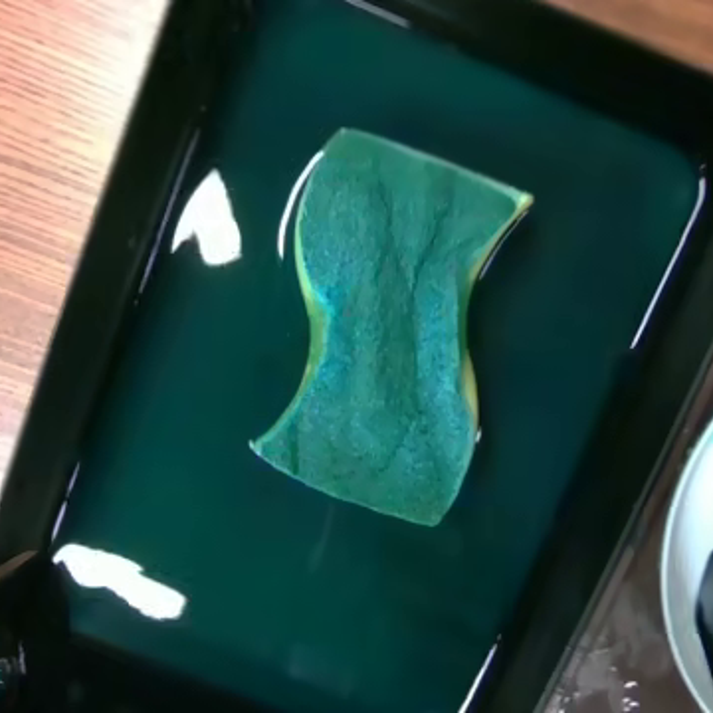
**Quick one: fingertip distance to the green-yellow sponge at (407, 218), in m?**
About 0.128 meters from the green-yellow sponge at (407, 218).

